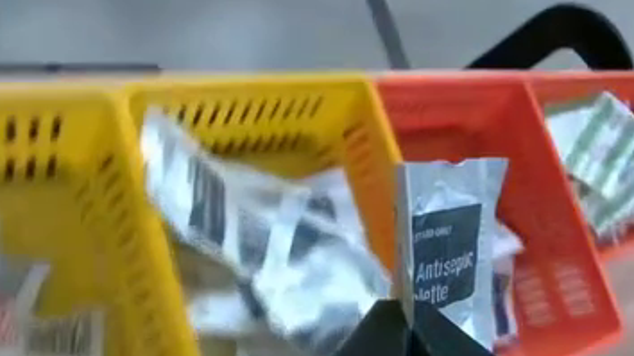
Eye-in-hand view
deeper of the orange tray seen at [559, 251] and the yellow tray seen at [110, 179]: orange tray
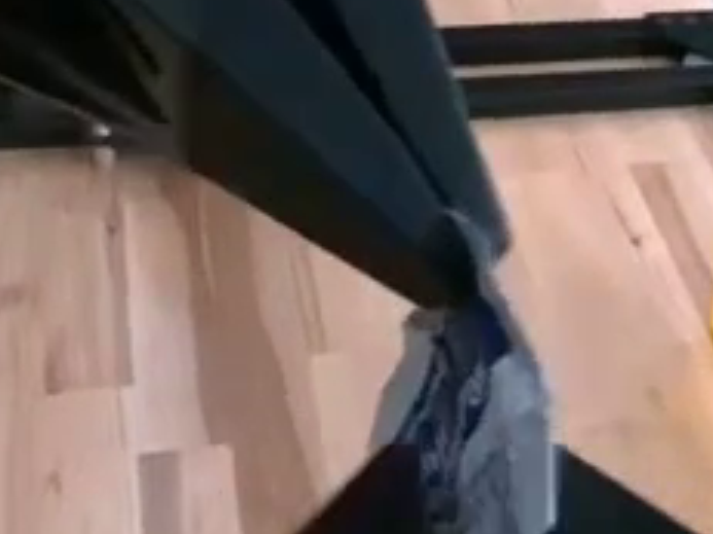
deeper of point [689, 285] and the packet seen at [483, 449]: point [689, 285]
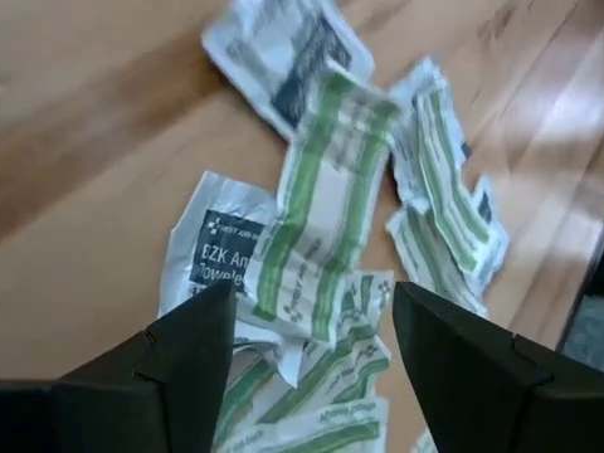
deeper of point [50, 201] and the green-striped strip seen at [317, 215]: green-striped strip seen at [317, 215]
